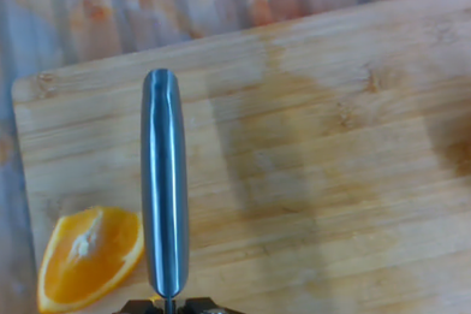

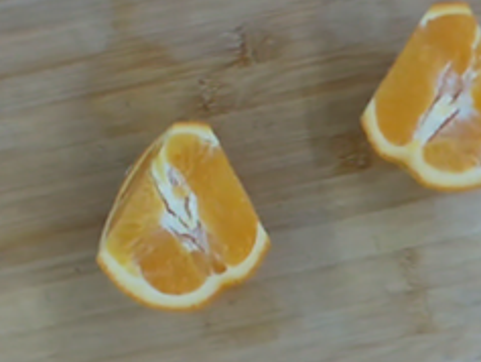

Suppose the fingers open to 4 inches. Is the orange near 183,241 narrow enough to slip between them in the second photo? Yep.
